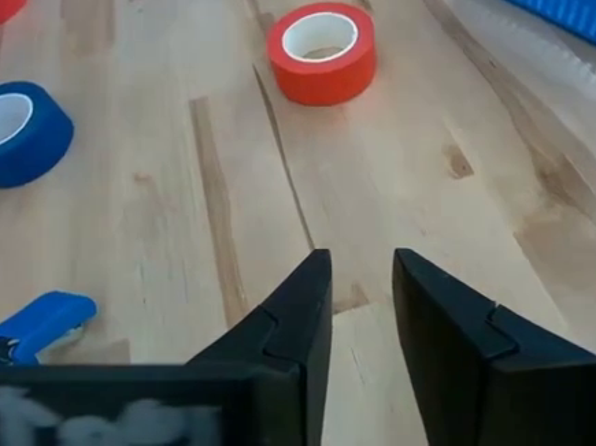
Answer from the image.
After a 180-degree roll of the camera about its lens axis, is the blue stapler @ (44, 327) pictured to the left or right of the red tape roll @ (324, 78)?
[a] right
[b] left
a
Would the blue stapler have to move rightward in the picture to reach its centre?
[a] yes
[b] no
a
